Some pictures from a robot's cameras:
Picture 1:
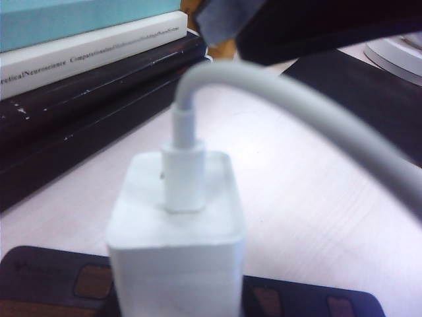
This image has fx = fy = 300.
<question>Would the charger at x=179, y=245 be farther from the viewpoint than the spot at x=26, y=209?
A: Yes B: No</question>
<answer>B</answer>
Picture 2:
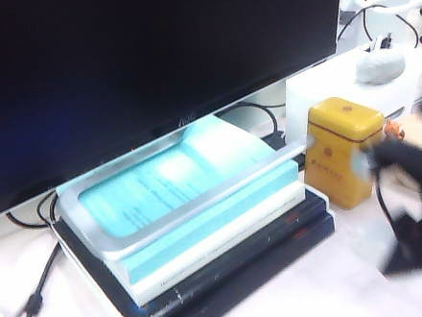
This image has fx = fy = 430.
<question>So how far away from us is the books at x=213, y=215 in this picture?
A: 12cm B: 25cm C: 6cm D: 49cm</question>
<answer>D</answer>
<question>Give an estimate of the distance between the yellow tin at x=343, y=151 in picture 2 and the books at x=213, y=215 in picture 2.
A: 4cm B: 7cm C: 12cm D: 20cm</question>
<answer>D</answer>
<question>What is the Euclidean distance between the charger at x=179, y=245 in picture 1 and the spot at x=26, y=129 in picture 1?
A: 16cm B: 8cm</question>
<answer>A</answer>
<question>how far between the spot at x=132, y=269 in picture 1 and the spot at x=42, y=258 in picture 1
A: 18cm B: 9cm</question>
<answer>B</answer>
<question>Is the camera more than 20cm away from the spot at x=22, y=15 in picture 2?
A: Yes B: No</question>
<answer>A</answer>
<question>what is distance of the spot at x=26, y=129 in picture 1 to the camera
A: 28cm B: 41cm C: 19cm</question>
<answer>C</answer>
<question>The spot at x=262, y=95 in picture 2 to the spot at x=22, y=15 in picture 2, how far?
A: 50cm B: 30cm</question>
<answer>A</answer>
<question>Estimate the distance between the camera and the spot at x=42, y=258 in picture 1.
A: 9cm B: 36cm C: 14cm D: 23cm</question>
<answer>C</answer>
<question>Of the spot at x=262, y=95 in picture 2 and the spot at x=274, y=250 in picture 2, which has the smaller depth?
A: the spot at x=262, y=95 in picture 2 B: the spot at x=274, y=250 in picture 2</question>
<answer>B</answer>
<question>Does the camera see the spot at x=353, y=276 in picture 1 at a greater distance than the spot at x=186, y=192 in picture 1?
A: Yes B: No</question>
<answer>A</answer>
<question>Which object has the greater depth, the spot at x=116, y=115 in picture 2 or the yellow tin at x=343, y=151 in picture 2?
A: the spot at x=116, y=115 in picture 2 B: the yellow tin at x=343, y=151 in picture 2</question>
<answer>B</answer>
